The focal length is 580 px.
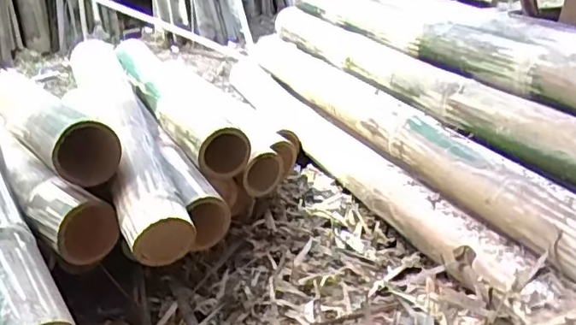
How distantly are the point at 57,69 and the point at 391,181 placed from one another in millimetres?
1997

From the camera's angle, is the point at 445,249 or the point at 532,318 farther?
the point at 445,249

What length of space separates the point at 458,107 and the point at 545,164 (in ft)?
0.727

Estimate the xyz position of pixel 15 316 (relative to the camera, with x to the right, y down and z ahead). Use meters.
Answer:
(-0.333, 0.189, 0.708)

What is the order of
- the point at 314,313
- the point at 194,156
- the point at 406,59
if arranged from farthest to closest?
the point at 406,59 > the point at 194,156 > the point at 314,313

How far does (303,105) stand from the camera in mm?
1593

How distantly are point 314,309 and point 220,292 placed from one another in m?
0.181

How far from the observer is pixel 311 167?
56.24 inches

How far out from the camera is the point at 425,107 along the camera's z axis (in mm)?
1223

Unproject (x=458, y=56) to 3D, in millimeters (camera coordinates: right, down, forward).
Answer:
(376, -235, 1274)

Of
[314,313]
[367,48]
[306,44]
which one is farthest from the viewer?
[306,44]

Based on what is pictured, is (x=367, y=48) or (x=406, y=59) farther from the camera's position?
(x=367, y=48)

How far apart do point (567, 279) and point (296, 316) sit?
16.40 inches

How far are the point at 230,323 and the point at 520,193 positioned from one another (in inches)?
20.50

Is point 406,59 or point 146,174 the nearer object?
point 146,174

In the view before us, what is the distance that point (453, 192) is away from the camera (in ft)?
3.525

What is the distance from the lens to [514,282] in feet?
2.911

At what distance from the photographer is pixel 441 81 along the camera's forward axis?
3.951ft

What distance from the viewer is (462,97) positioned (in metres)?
1.147

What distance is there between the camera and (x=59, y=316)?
0.731 meters

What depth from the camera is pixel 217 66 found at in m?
2.372

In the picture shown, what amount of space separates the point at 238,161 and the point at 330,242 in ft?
0.814

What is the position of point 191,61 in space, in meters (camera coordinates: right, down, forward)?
(-0.408, -0.430, 2.452)
